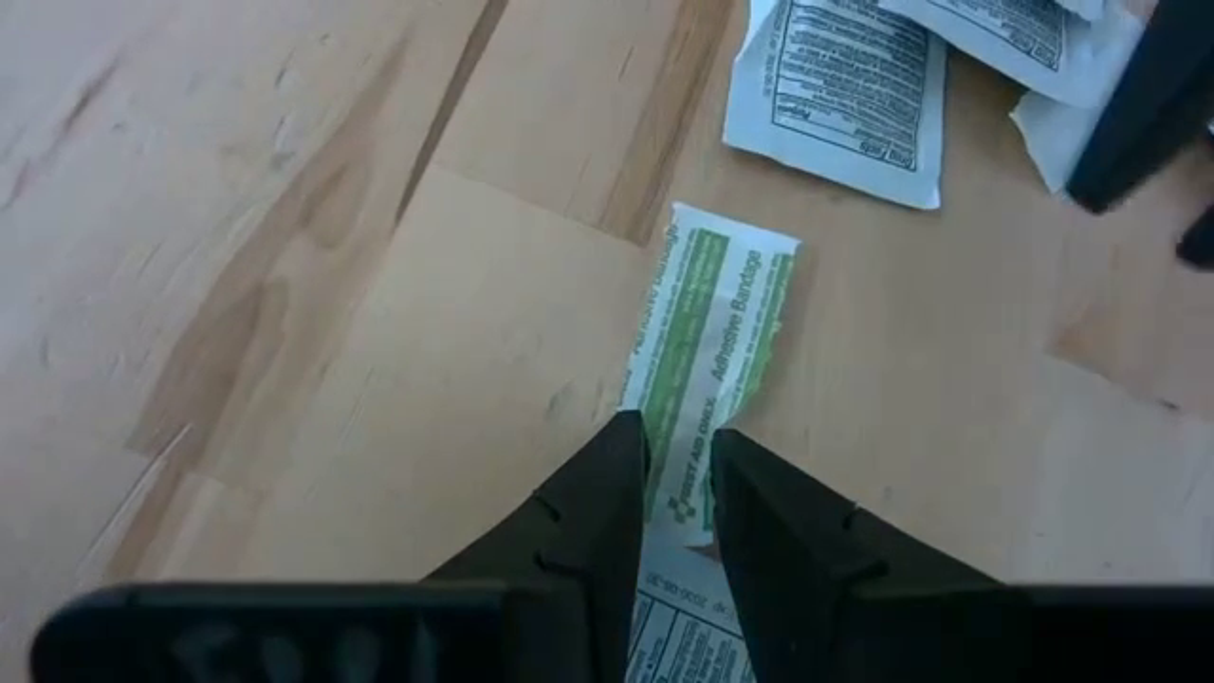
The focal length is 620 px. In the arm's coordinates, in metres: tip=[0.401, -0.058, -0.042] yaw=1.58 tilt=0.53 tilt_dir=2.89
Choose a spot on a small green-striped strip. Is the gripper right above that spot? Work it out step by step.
Small green-striped strip: at (664, 405)
Spot straight below the gripper: (662, 454)
Gap right in the picture ≈ 0.001 m
Gap up in the picture ≈ 0.010 m
Picture right, in the arm's axes = (cos(yaw), sin(yaw)) = (cos(1.58), sin(1.58)) = (-0.009, 1.000)
Picture up, in the arm's axes = (-sin(yaw), cos(yaw)) = (-1.000, -0.009)
Move = gap right × picture right + gap up × picture up = 0.001 × (-0.009, 1.000) + 0.010 × (-1.000, -0.009) = (-0.010, 0.001) m
Goal = tip + move = (0.401, -0.058) + (-0.010, 0.001) = (0.391, -0.057) m
Length of the move = √((-0.010)² + 0.001²) = 0.010 m
Lined up (within 0.02 m)? 0.010 < 0.02, so yes
